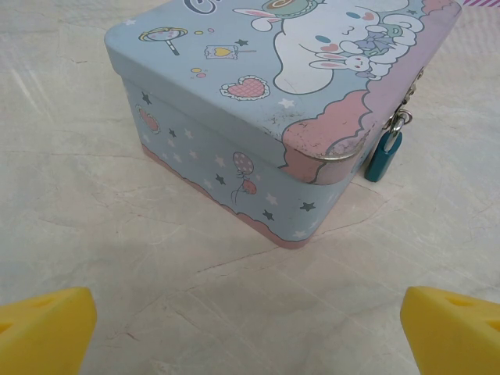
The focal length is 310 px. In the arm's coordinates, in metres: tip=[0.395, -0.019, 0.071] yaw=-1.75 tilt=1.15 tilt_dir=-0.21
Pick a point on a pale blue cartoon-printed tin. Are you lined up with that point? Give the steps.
Pale blue cartoon-printed tin: at (265, 101)
Going straight down, the gripper lands at: (240, 346)
Gap right in the image ≈ 0.007 m
Gap up in the image ≈ 0.069 m
Image right, in the arm's axes = (cos(yaw), sin(yaw)) = (cos(-1.75), sin(-1.75)) = (-0.178, -0.984)
Image up, in the arm's axes = (-sin(yaw), cos(yaw)) = (0.984, -0.178)
Move = gap right × image right + gap up × image up = 0.007 × (-0.178, -0.984) + 0.069 × (0.984, -0.178) = (0.067, -0.019) m
Goal = tip + move = (0.395, -0.019) + (0.067, -0.019) = (0.462, -0.038) m
Distance to move = √(0.067² + (-0.019)²) = 0.070 m
Lined up (within 0.02 m)? 0.070 ≥ 0.02, so no
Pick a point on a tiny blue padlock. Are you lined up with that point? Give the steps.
Tiny blue padlock: at (384, 156)
Going straight down, the gripper lands at: (240, 346)
Gap right in the image ≈ 0.084 m
Gap up in the image ≈ 0.094 m
Image right, in the arm's axes = (cos(yaw), sin(yaw)) = (cos(-1.75), sin(-1.75)) = (-0.178, -0.984)
Image up, in the arm's axes = (-sin(yaw), cos(yaw)) = (0.984, -0.178)
Move = gap right × image right + gap up × image up = 0.084 × (-0.178, -0.984) + 0.094 × (0.984, -0.178) = (0.078, -0.099) m
Goal = tip + move = (0.395, -0.019) + (0.078, -0.099) = (0.473, -0.118) m
Distance to move = √(0.078² + (-0.099)²) = 0.126 m
Lined up (within 0.02 m)? 0.126 ≥ 0.02, so no
